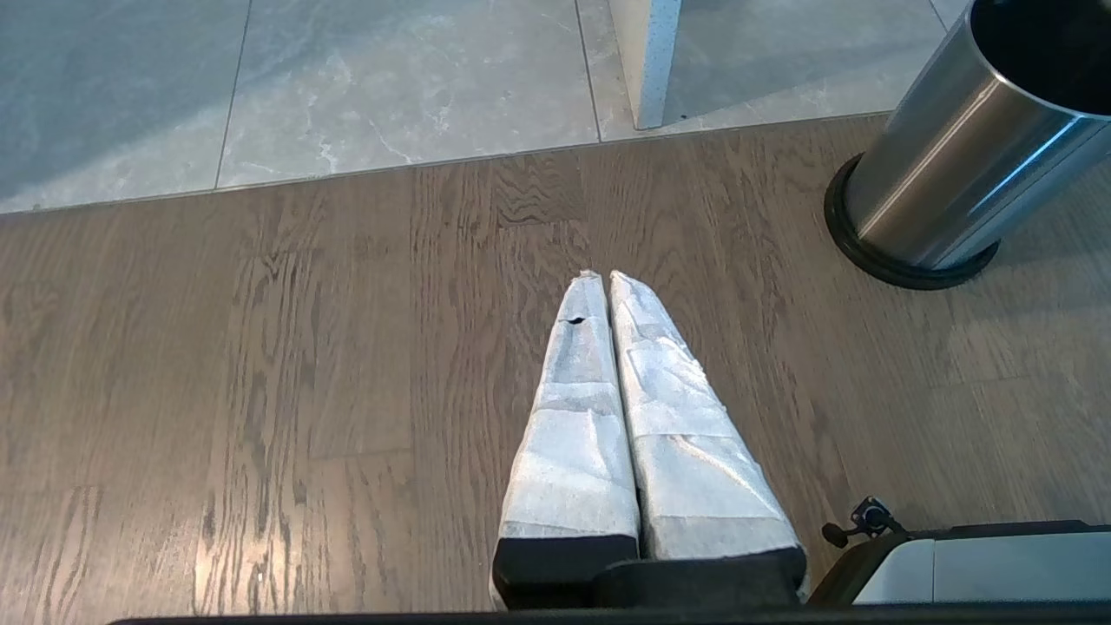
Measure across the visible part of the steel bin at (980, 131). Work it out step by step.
Physical span ≈ 18.2 cm
Edges: (915, 80), (1056, 190)
Apparent span = √((1056 - 915)² + (190 - 80)²) = 179 px
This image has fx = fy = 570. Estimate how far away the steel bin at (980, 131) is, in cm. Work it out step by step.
Depth = focal length × physical span / apparent span = 570 × 18.2 / 179 = 58.0 cm
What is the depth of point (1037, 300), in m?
0.74
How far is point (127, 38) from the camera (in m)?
1.04
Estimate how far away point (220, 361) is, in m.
0.76
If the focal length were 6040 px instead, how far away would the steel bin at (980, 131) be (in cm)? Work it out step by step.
Depth = focal length × physical span / apparent span = 6040 × 18.2 / 179 = 614.1 cm
